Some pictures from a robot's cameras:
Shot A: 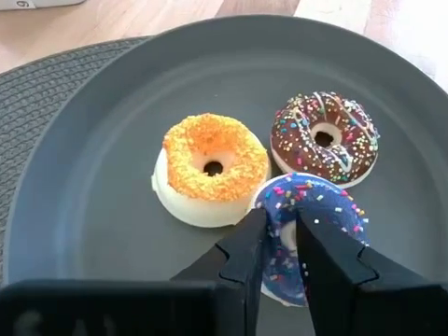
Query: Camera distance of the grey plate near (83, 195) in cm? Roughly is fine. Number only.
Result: 14
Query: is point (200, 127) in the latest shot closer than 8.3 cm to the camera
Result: no
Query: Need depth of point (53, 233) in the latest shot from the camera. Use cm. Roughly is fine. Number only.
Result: 13
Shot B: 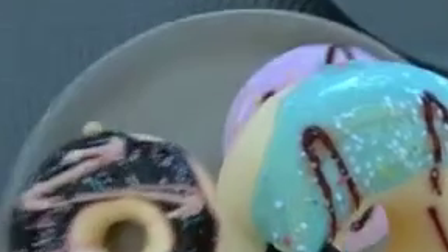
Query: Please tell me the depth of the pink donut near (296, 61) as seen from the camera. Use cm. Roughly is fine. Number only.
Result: 21
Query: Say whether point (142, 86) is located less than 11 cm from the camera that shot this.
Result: no
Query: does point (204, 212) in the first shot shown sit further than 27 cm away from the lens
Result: no
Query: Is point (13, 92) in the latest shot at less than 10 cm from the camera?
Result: no
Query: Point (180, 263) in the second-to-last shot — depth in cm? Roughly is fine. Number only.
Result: 13
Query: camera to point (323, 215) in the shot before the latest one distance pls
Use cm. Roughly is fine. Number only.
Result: 11
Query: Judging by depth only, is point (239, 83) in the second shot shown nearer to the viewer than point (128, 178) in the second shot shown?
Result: no
